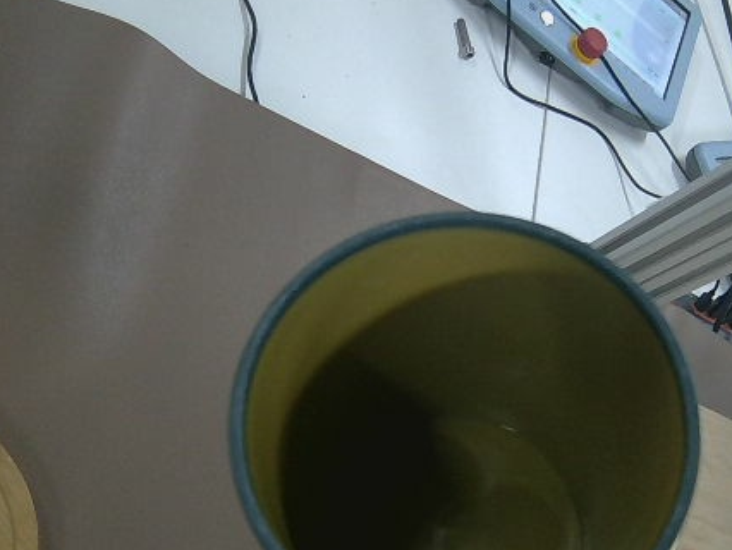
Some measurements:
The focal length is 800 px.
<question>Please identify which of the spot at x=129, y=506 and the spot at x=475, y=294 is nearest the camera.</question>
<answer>The spot at x=475, y=294.</answer>
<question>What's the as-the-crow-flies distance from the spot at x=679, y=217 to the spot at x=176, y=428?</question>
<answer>~31.3 cm.</answer>
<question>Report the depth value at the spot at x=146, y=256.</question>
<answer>~42.5 cm.</answer>
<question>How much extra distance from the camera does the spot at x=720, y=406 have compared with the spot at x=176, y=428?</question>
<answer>~18.4 cm.</answer>
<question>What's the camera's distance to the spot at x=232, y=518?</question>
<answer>~39.3 cm.</answer>
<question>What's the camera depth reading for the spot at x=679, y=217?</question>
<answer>~47.3 cm.</answer>
